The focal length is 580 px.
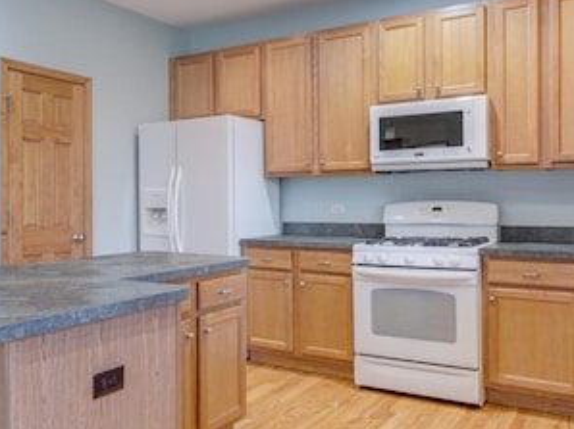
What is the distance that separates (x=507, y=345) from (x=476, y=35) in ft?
6.17

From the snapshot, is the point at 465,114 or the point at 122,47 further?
the point at 122,47

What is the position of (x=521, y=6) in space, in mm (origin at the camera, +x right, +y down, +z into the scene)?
(1407, -1258, 3495)

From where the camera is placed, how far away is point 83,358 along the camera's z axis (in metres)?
1.60

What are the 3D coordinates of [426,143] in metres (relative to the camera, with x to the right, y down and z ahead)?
(0.89, -0.46, 3.70)

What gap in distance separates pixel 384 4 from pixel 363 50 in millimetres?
484

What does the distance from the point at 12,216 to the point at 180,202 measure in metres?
1.15

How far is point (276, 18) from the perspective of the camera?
469cm

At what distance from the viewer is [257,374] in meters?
4.00

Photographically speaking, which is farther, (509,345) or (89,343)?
(509,345)

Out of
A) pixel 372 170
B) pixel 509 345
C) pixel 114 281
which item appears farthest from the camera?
pixel 372 170

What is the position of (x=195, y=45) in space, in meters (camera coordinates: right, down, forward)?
(-0.81, -1.51, 5.06)

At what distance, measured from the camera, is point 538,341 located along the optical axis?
128 inches

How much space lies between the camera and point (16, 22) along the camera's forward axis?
11.8 ft

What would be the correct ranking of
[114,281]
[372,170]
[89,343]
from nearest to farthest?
[89,343] < [114,281] < [372,170]

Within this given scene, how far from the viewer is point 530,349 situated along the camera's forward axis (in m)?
3.27

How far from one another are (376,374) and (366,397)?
158mm

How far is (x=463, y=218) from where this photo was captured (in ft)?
12.8

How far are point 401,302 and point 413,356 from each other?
0.32 metres

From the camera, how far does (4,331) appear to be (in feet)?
4.39

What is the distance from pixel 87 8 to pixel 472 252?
3.13 meters

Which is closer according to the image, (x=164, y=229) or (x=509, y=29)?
(x=509, y=29)

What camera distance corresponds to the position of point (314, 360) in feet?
13.0
